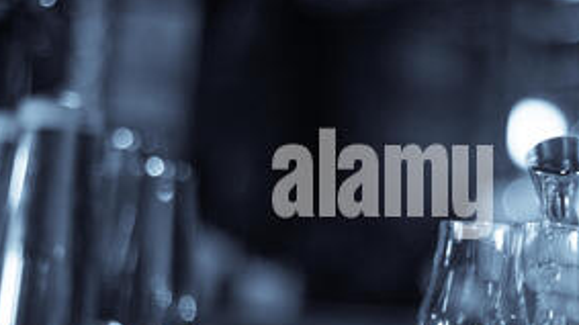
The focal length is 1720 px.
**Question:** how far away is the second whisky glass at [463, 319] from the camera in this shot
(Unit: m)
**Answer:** Roughly 0.971 m from the viewpoint.

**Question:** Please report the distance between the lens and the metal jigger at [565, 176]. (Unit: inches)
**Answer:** That's 37.2 in.

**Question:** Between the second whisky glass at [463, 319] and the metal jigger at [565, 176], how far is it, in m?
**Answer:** It's about 0.101 m.

